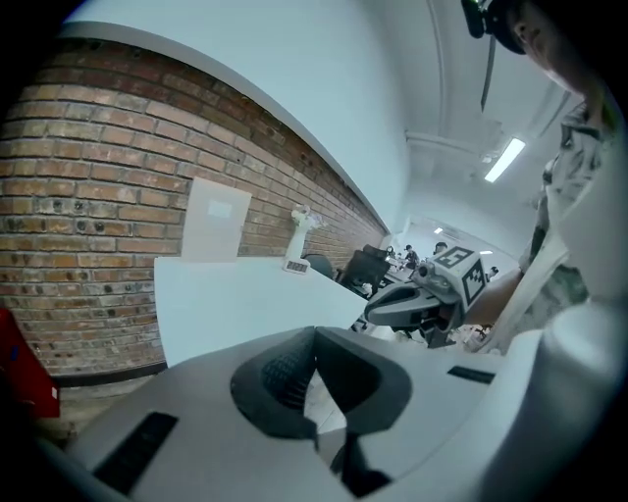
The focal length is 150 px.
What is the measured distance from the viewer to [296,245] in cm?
88.4

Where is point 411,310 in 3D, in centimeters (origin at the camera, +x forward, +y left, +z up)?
(18.1, -13.9, -8.3)

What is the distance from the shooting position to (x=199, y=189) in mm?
426

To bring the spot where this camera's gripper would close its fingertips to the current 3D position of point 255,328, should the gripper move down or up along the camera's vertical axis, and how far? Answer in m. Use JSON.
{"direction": "down", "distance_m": 0.147}

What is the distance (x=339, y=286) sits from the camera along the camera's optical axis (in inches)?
32.72

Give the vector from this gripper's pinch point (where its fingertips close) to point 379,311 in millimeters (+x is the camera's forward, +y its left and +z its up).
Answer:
(86, -87, -33)

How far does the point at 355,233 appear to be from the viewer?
1857 millimetres

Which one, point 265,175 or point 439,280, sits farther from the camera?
point 265,175

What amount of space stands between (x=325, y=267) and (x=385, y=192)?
4.334 ft

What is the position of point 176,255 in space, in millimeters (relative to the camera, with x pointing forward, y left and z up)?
(481, 562, -15)

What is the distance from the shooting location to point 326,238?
1344 millimetres

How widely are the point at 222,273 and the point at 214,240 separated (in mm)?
138

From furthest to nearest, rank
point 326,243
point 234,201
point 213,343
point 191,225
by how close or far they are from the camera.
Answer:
point 326,243, point 234,201, point 191,225, point 213,343

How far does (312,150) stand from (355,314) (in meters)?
0.945

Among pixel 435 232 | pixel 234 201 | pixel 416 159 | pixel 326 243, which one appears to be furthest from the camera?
pixel 435 232

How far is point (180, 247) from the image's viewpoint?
1.596 ft

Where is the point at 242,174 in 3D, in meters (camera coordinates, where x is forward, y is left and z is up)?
(0.584, 0.315, 0.349)

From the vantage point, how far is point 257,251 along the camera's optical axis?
0.814 meters

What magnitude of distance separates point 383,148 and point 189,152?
1615mm

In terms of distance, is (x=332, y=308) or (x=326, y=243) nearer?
(x=332, y=308)

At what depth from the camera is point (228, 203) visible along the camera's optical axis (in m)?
0.529

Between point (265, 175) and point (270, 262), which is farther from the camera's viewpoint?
point (270, 262)

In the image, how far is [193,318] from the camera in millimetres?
288

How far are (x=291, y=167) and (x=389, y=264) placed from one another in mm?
1698

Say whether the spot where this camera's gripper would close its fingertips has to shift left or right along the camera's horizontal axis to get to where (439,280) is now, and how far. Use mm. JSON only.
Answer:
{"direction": "right", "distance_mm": 191}

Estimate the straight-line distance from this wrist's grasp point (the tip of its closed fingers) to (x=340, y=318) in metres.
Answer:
0.475

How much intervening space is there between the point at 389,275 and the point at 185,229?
7.337 feet
